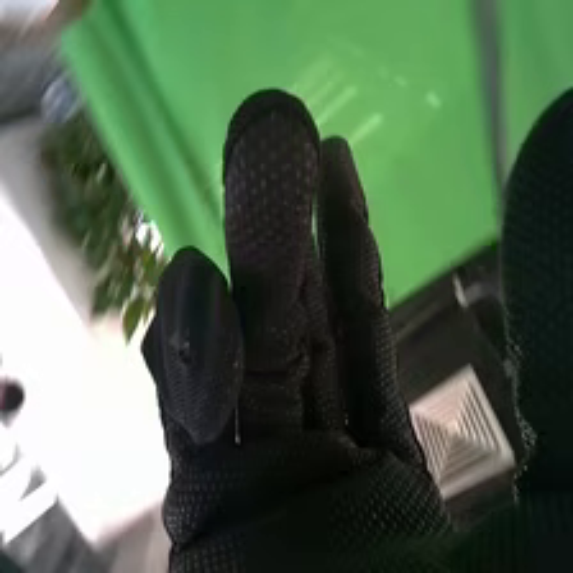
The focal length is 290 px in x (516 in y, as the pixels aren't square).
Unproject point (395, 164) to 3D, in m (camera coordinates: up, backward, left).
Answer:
(0.274, -1.177, -0.432)

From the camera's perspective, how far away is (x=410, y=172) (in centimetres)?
118.3

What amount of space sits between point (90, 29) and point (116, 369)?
203.2 centimetres

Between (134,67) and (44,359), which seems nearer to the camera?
(134,67)

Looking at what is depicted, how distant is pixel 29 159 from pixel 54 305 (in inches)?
28.24

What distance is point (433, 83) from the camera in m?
1.106

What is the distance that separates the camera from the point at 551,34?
1.109 metres

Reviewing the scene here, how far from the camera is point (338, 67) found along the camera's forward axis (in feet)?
3.666

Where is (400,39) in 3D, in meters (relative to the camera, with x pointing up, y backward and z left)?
(0.512, -1.068, -0.413)

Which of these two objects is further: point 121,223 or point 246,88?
point 121,223

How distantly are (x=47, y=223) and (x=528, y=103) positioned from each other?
3.333 meters

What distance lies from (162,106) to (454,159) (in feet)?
4.151

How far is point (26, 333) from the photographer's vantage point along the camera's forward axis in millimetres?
2501

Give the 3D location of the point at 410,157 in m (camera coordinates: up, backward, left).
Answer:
(0.290, -1.168, -0.492)

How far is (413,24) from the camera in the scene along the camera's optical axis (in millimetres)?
1056

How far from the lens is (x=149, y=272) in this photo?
2755 mm

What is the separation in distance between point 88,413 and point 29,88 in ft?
5.364

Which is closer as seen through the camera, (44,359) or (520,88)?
(520,88)

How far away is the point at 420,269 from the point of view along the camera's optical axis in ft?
4.193

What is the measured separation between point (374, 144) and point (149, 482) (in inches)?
115.96

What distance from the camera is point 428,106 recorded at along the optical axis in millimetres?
1124
